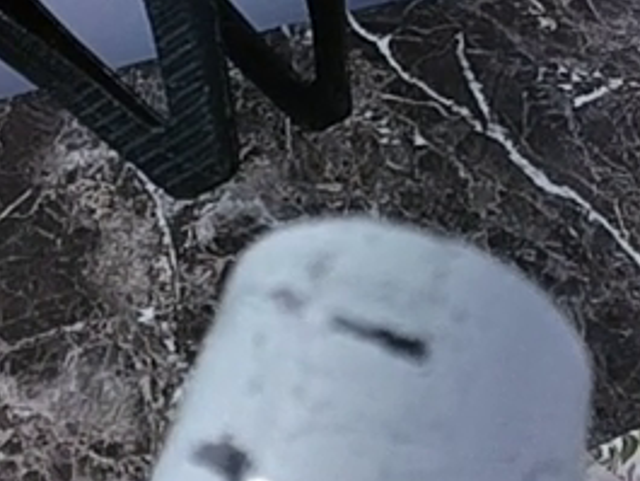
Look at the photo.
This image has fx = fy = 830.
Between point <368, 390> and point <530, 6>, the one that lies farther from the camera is point <530, 6>.
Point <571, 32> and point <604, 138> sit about 0.099 m from each other.
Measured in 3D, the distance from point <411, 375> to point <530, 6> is 0.475 m.
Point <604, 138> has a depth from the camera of 0.406 m.
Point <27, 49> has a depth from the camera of 0.158 m.
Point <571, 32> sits 0.472 m from the camera.
